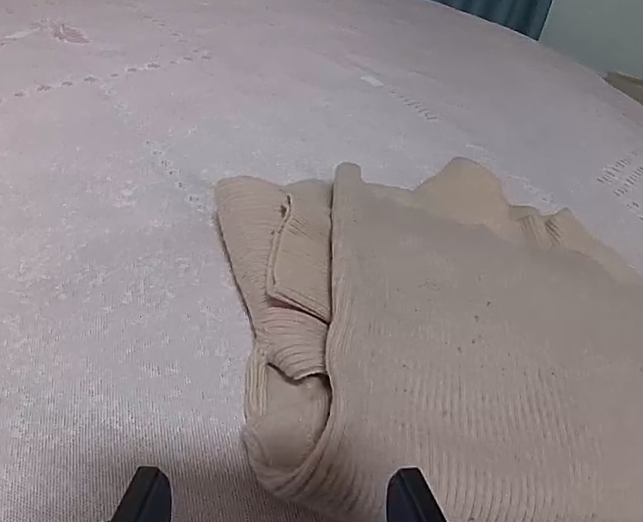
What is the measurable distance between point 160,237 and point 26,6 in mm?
691

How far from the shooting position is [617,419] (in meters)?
0.222

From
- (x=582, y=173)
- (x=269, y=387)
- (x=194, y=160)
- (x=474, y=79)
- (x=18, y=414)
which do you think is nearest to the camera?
(x=18, y=414)

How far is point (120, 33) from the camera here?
596mm

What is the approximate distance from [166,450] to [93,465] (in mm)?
29

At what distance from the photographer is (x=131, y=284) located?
0.252 metres

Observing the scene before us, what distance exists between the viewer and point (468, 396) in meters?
0.212

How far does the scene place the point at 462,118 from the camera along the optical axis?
0.593 metres

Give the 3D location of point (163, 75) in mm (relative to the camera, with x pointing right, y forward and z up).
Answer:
(-152, 493, 191)

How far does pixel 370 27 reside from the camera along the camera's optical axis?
897 mm

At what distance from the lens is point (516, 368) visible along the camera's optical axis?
0.761ft

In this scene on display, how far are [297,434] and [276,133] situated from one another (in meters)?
0.289

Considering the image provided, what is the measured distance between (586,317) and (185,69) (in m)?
0.441

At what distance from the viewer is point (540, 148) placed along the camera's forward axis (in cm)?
60.4

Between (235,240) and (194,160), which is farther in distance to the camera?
(194,160)

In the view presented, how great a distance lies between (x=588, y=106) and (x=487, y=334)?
92.6cm

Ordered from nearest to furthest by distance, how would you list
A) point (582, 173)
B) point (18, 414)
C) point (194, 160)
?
point (18, 414) → point (194, 160) → point (582, 173)

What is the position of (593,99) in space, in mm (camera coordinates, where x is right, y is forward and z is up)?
(621, 1064, 391)

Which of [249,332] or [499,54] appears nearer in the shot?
[249,332]

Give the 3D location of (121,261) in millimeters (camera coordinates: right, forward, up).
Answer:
(-104, 264, 2)

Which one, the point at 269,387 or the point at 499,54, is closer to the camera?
the point at 269,387

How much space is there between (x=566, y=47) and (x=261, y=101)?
7.010 ft

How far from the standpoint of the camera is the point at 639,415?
0.745 ft
